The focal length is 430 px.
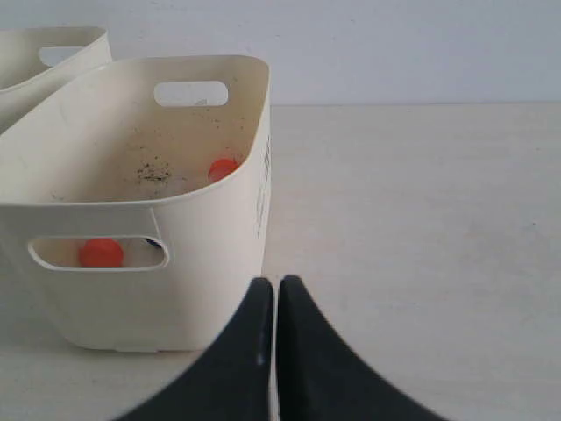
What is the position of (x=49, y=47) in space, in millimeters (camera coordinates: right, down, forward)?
(-304, -192, 578)

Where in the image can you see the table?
(421, 220)

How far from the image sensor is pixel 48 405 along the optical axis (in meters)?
0.29

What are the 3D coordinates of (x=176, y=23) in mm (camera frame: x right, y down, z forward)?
(-145, -240, 617)

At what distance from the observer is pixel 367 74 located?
24.74 inches

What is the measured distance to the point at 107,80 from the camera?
1.374 feet

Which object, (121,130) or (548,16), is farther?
(548,16)

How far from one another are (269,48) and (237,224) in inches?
16.73

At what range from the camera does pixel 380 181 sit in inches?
18.96

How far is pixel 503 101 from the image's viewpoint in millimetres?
629

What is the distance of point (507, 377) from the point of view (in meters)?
0.29

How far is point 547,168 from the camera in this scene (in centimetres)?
48.4

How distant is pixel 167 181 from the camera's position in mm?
493

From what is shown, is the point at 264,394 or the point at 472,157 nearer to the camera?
the point at 264,394

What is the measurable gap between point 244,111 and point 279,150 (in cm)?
11.7

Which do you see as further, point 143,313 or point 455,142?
point 455,142

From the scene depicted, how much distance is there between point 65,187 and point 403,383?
0.30 meters

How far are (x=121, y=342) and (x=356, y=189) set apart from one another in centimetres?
27.8
